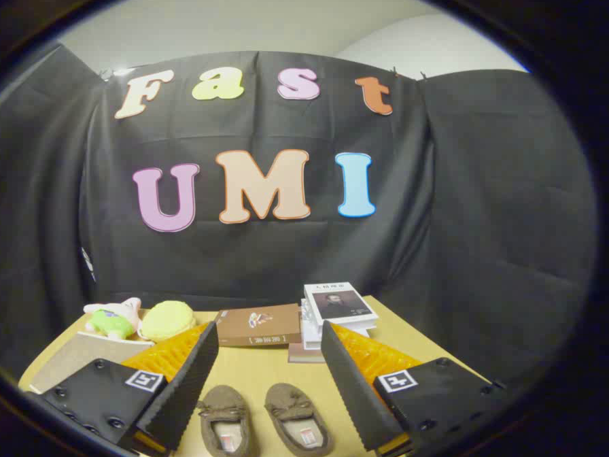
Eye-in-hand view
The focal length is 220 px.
**Question:** Range to the table @ (253, 370)?
**Answer:** about 41.9 centimeters

**Question:** Work out how far the round yellow plush cushion is from the camera's viewpoint.
**Answer:** about 46.1 centimeters

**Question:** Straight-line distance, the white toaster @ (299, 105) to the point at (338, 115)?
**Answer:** The camera can't see the white toaster from here.

**Question:** If I'm looking through this camera, how far away is the brown storage box?
**Answer:** about 55.1 centimeters

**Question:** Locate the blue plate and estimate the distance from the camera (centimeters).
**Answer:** I can't spot any blue plate.

**Question:** Point to the small green-and-white plush toy, then give the depth in centimeters.
**Answer:** (114, 319), 39.7 centimeters

**Question:** Estimate the distance that separates the point at (450, 228) and the point at (255, 365).
**Answer:** about 102.3 centimeters

